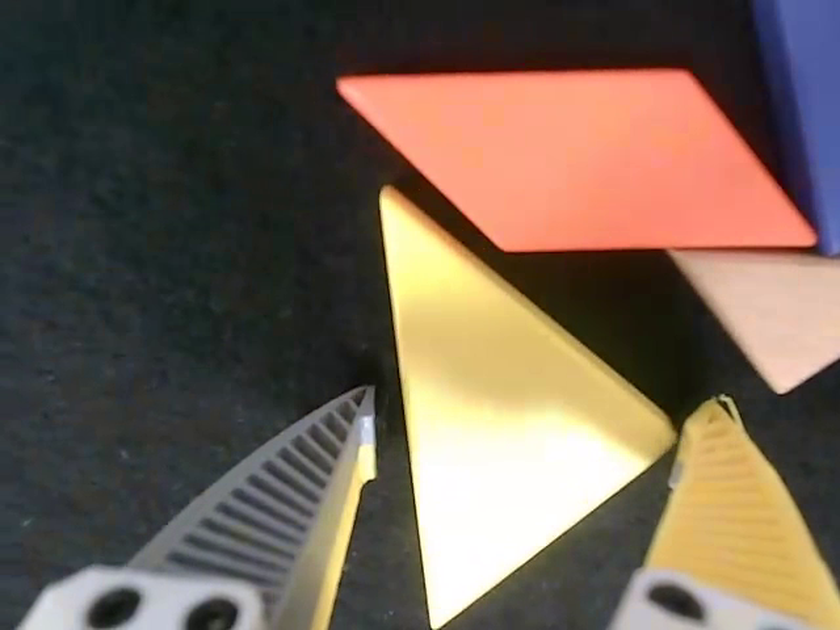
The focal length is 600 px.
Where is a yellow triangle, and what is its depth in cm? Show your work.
Pixel: (529, 432)
Opposite edges: (405, 408), (626, 381)
Apparent span = √((626 - 405)² + (408 - 381)²) = 223 px
Physical span ≈ 4.1 cm
Distance = focal length · physical span / apparent span = 600 · 4.1 / 223 = 11.0 cm
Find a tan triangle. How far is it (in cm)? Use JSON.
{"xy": [775, 301], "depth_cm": 9.9}
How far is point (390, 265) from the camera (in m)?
0.102
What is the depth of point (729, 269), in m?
0.097
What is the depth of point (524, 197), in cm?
9.0
